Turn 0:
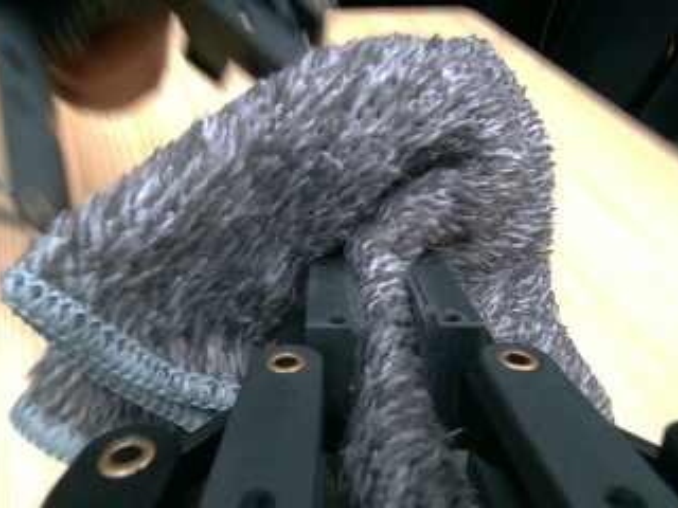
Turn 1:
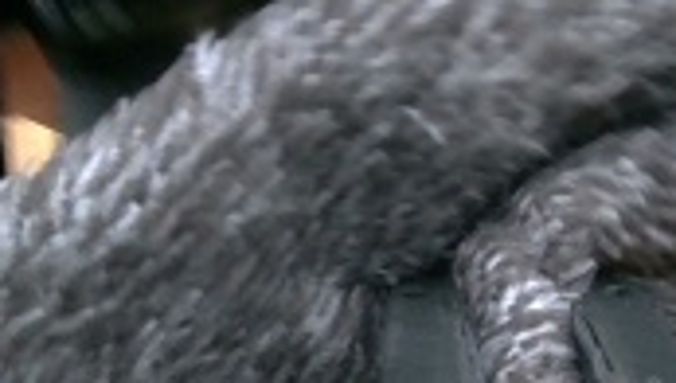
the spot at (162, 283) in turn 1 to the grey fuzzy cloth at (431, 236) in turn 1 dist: 3 cm.
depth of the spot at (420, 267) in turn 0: 9 cm.
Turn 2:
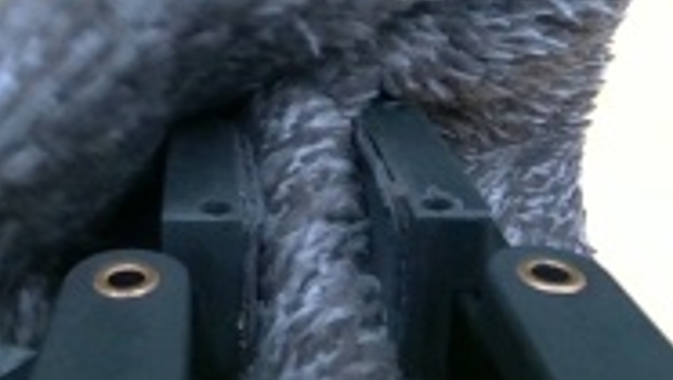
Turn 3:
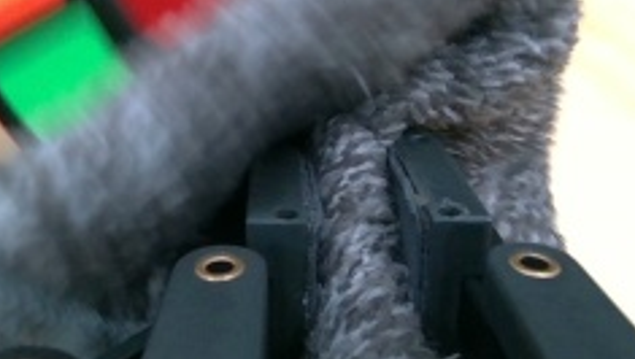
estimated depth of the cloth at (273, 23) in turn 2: 8 cm.
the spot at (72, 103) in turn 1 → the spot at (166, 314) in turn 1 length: 6 cm.
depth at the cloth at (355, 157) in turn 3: 9 cm.
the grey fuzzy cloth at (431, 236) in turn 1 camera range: 9 cm.
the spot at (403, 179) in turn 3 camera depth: 8 cm.
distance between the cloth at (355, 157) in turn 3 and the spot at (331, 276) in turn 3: 2 cm.
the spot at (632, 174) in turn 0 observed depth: 40 cm.
